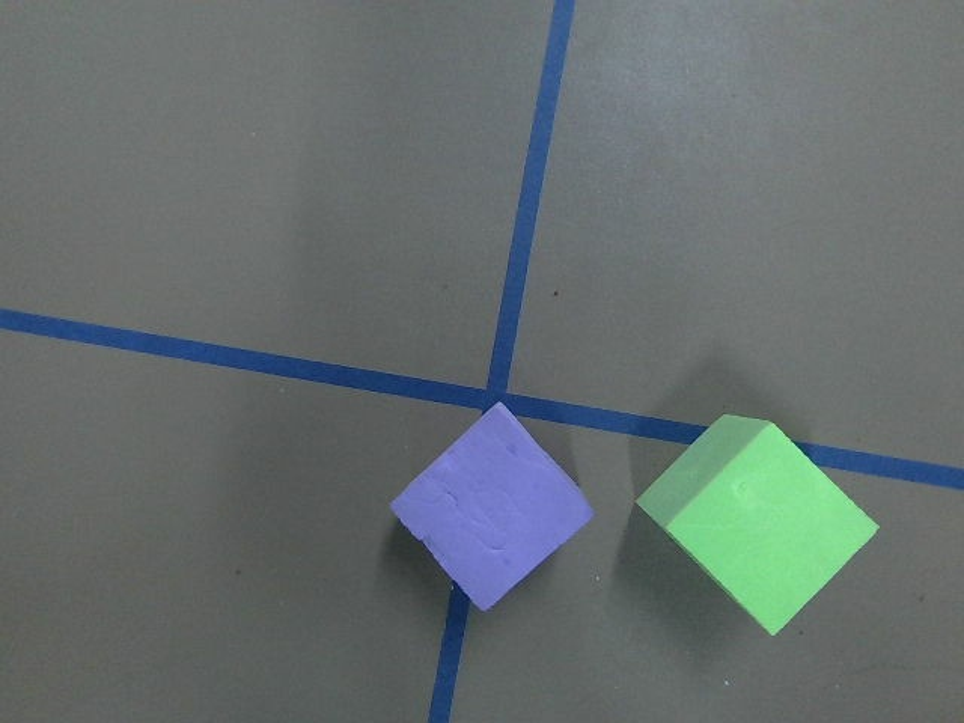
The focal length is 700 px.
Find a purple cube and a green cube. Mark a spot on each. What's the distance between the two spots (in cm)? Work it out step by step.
Purple cube: at (490, 505), depth ~ 28.1 cm
Green cube: at (755, 520), depth ~ 27.4 cm
Offset in the image plane ~ 10.5 cm
Depth offset = 28.1 - 27.4 = 0.7 cm
Distance = sqrt(offset in the image plane**2 + depth offset**2) = sqrt(10.5**2 + 0.7**2) = 10.5 cm
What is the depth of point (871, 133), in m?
0.336
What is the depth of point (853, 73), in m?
0.337
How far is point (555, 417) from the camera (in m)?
0.338
